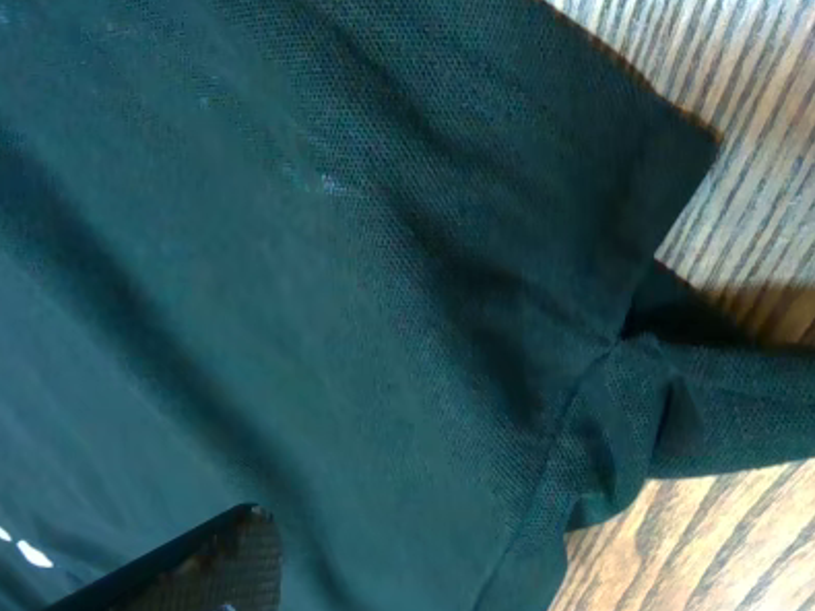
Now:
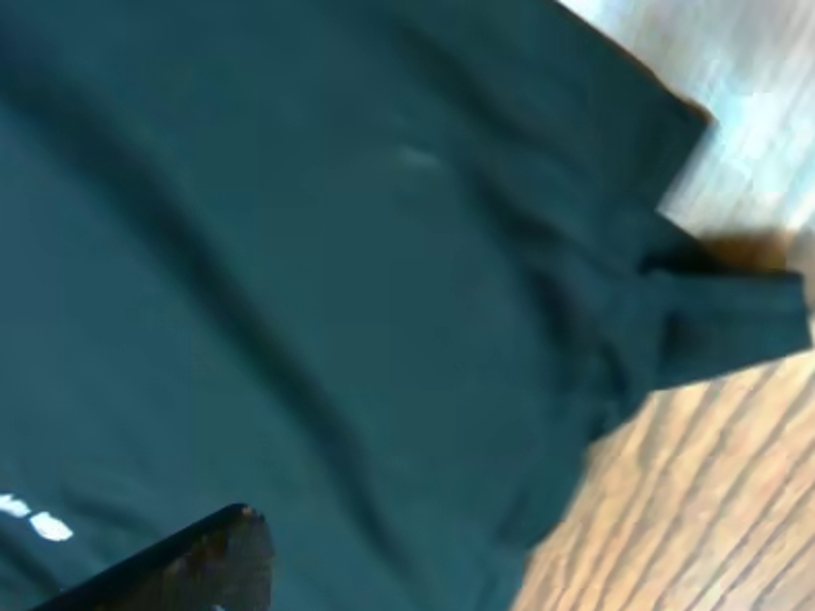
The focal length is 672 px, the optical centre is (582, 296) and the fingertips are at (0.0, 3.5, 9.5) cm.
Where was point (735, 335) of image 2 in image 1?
[751, 421]
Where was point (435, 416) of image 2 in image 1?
[391, 488]
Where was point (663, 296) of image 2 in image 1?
[655, 365]
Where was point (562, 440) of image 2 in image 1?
[533, 533]
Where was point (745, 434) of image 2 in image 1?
[770, 531]
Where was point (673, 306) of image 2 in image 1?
[669, 378]
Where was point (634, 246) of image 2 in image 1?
[614, 301]
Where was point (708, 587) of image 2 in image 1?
out of view
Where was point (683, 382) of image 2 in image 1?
[685, 475]
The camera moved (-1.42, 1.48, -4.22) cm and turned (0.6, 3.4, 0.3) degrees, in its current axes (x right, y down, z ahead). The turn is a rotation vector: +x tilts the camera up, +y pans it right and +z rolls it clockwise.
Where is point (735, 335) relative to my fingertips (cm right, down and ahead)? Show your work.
In image 1: (751, 421)
Lens distortion: small
Corrected for the turn = (751, 421) rotated by (-0.6, -3.4, -0.3) degrees = (710, 426)
Shift in y = 426 - 335 = 91 px
Pixels from centre = 426 - 296 = 130 px
Depth = (focal length · move down - pixels from centre · move ahead) / shift = (672 · 1.48 - 130 · (-4.22)) / 91 = (994.56 - (-548.6)) / 91 = 1543.16 / 91 = 17.0 cm
Right of the camera = (x - centre x) · depth / focal length = (735 - 582) · 17.0 / 672 = 3.9 cm
Down from the camera = (y - centre y) · depth / focal length = (335 - 296) · 17.0 / 672 = 1.0 cm
From the fingertips = (right, down, depth) - fingertips = (3.9, 1.0, 17.0) - (0.0, 3.5, 9.5) = (3.9, -2.5, 7.5) cm
Would closing now pinch that exact spot? no
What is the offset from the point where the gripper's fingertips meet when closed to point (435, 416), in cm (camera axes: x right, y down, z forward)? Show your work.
In image 1: (391, 488)
Lens distortion: small
Corrected for the turn = (391, 488) rotated by (-0.6, -3.4, -0.3) degrees = (347, 500)
Shift in x = 347 - 435 = -88 px
Pixels from centre = 347 - 582 = -235 px
Depth = (focal length · move right - pixels from centre · move ahead) / shift = (672 · (-1.42) - (-235) · (-4.22)) / (-88) = (-954.24 - 991.7) / (-88) = -1945.94 / (-88) = 22.1 cm
Right of the camera = (x - centre x) · depth / focal length = (435 - 582) · 22.1 / 672 = -4.8 cm
Down from the camera = (y - centre y) · depth / focal length = (416 - 296) · 22.1 / 672 = 3.9 cm
From the fingertips = (right, down, depth) - fingertips = (-4.8, 3.9, 22.1) - (0.0, 3.5, 9.5) = (-4.8, 0.4, 12.6) cm
Would closing now pinch that exact spot? no
